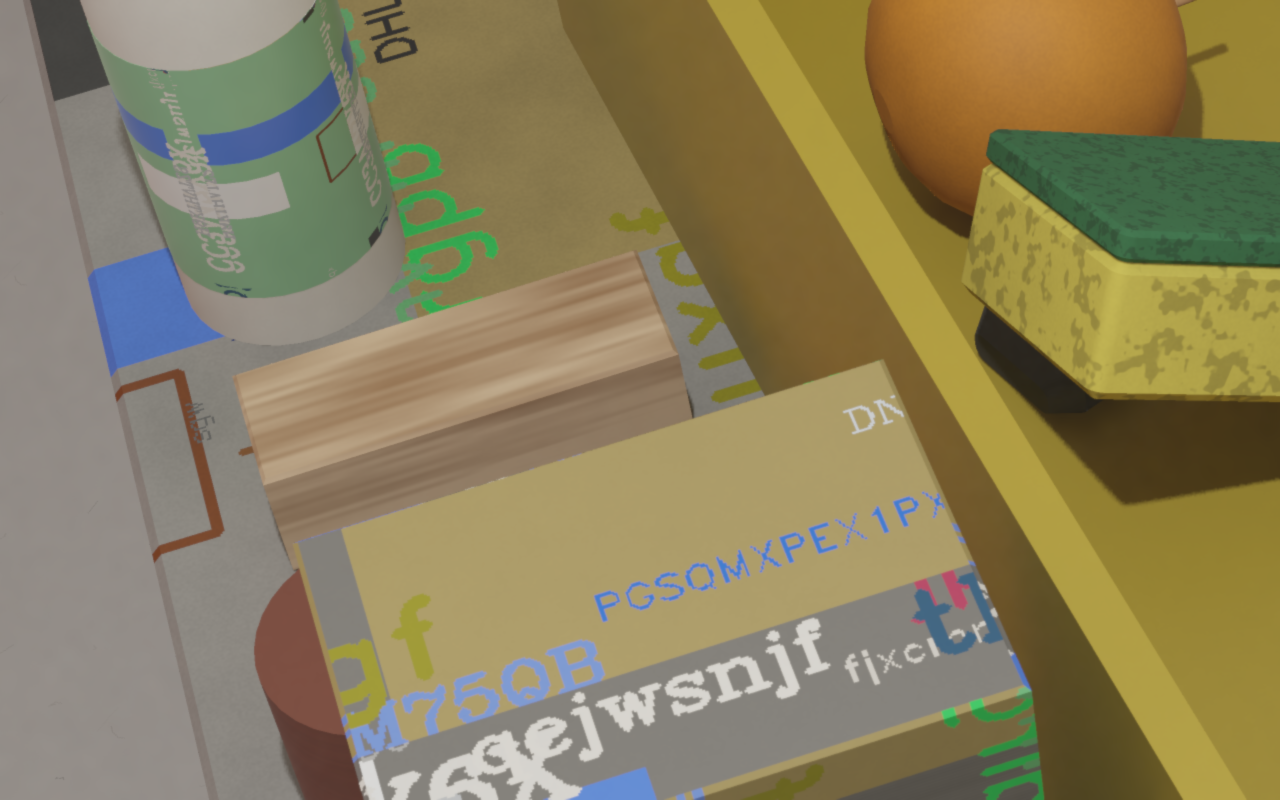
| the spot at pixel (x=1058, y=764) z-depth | 59.2 centimeters |
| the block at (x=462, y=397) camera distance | 71.2 centimeters |
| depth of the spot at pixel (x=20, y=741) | 159.0 centimeters |
